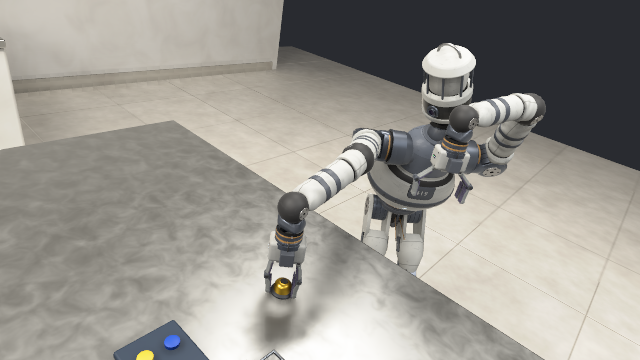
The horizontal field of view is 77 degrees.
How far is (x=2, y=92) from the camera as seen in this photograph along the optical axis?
7.712 ft

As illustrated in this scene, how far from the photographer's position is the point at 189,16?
15.233 feet

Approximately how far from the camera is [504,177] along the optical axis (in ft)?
12.589

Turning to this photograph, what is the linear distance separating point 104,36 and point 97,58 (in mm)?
234

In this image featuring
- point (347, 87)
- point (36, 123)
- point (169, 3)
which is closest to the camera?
point (36, 123)

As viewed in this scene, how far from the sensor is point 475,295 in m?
2.292

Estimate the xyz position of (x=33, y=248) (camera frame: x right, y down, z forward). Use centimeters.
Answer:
(-71.1, 17.0, 99.7)

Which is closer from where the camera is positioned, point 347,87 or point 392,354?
point 392,354

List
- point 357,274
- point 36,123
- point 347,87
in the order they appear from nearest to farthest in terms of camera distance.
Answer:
point 357,274
point 36,123
point 347,87

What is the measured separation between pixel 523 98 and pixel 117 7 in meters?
4.224

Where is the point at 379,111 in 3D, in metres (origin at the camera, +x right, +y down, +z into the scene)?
(0.742, -0.854, 5.010)

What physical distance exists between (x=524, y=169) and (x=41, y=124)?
4.437m

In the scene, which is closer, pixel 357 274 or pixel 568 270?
pixel 357 274

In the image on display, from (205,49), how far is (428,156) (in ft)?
14.320

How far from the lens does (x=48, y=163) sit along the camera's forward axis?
52.84 inches

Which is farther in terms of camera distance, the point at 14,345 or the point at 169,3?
the point at 169,3

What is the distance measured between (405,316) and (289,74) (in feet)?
17.230

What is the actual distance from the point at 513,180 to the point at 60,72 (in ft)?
14.727

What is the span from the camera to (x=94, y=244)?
3.424 ft

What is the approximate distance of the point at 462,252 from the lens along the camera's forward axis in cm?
264.2

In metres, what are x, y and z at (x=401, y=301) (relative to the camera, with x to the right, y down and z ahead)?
(0.212, 0.315, 1.043)

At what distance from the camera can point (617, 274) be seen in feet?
8.892

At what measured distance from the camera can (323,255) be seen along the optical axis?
3.790 feet
